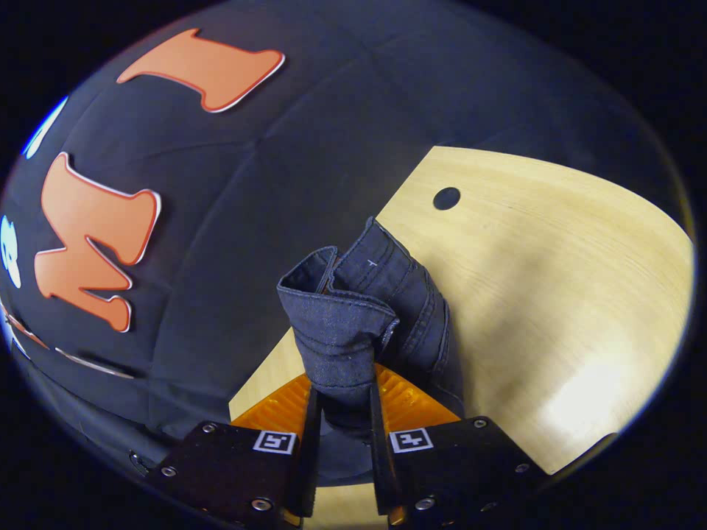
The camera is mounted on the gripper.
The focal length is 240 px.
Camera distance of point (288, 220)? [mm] I'd estimate 401mm.
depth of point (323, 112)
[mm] Close to 314mm.
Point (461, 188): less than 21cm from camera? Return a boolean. false
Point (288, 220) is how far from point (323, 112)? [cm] My estimate is 23cm.
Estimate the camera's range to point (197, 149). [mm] Somewhere near 254mm.
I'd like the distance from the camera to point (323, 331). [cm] Roughly 10cm.
